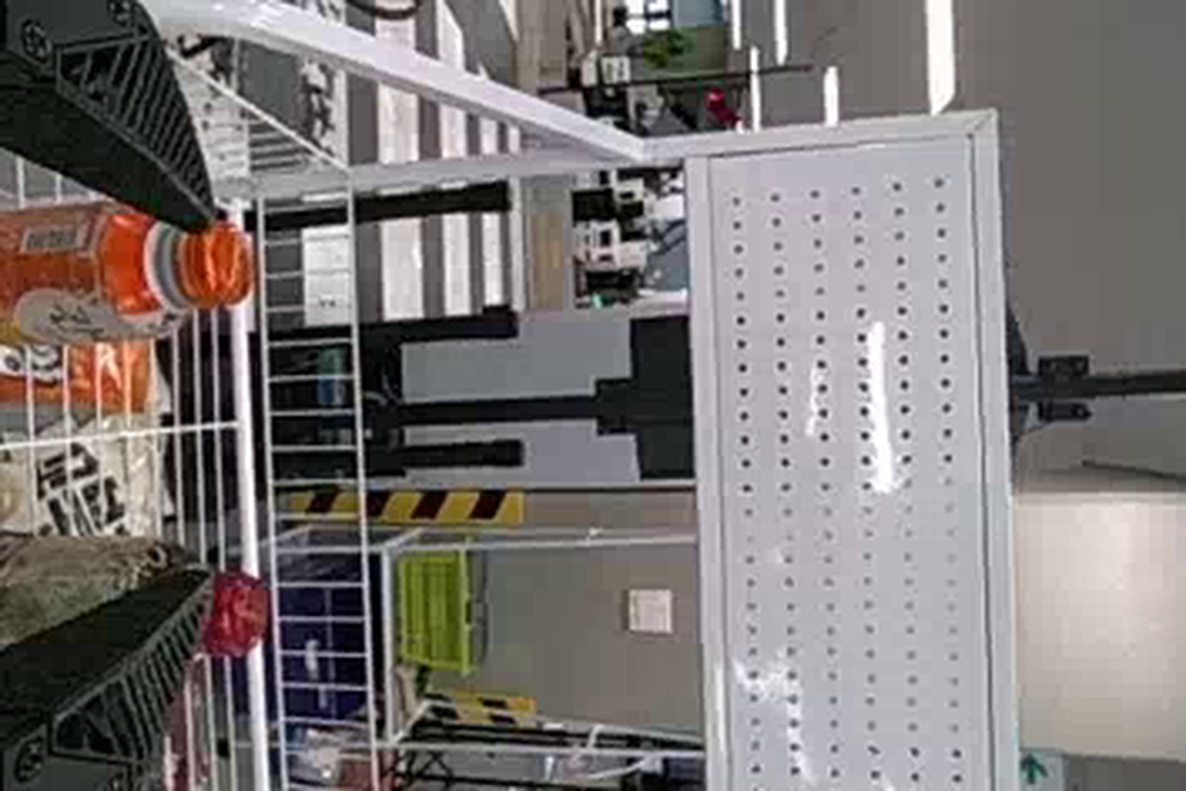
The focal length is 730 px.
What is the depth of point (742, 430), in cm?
48.0
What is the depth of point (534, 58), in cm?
616.3
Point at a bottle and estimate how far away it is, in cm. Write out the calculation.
Location: (65, 276)
Opposite edges: (95, 206), (103, 340)
Size in the image = √((103 − 95)² + (340 − 206)²) = 134 px
Real size ≈ 5.6 cm
Distance = focal length × real size / size in the image = 730 × 5.6 / 134 = 30.5 cm
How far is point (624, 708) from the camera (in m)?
2.130
